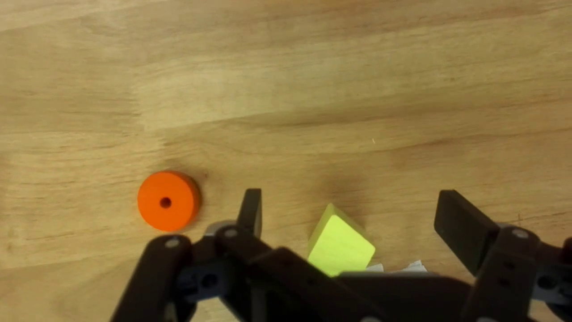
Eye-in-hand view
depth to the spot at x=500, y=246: 10.2 cm
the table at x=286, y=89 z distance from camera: 19.6 cm
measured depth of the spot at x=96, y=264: 21.2 cm
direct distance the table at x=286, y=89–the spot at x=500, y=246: 13.5 cm
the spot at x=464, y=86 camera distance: 18.8 cm
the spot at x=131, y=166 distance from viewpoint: 20.6 cm
